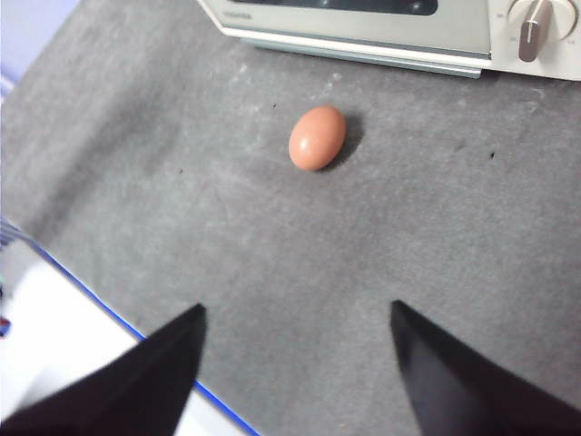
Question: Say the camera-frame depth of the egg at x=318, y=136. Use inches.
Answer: Around 13.2 in.

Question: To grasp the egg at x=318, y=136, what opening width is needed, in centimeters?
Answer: My estimate is 4.4 cm.

